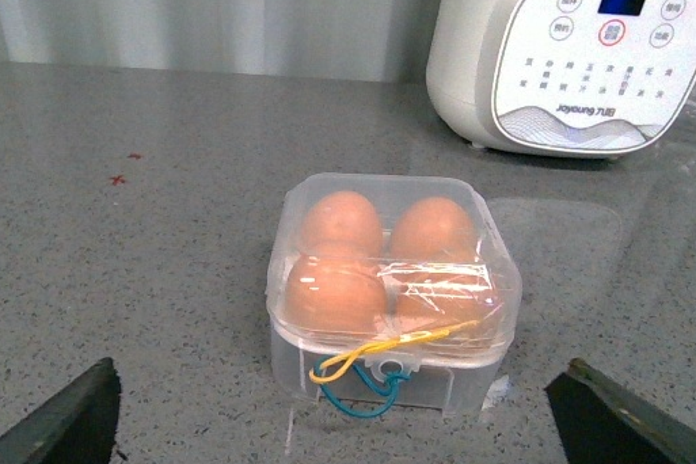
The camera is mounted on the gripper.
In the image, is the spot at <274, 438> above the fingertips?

no

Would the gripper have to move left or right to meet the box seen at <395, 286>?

right

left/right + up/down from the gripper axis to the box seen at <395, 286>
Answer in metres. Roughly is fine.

0.03 right; 0.04 down

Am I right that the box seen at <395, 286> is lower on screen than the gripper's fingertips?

no

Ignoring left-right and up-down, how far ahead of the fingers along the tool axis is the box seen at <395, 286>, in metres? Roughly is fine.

0.10

